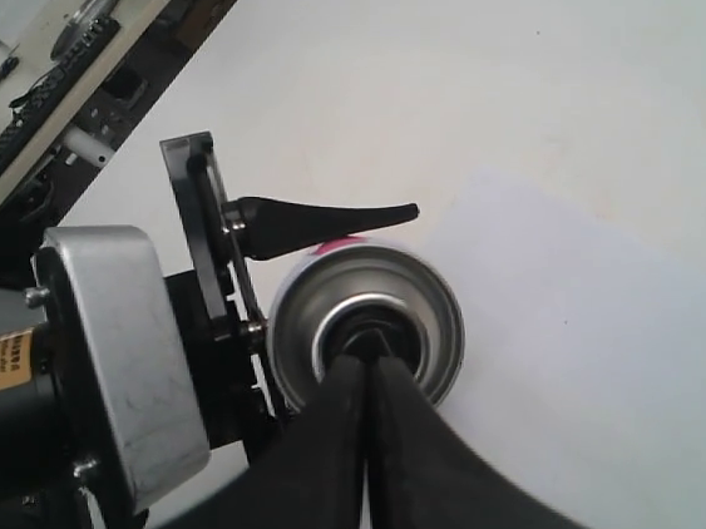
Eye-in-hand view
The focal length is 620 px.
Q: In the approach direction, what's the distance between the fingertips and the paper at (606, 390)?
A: 139 mm
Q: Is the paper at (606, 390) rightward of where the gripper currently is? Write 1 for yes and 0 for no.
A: 1
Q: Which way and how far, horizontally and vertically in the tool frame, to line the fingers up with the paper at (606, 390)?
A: right: 111 mm, down: 77 mm
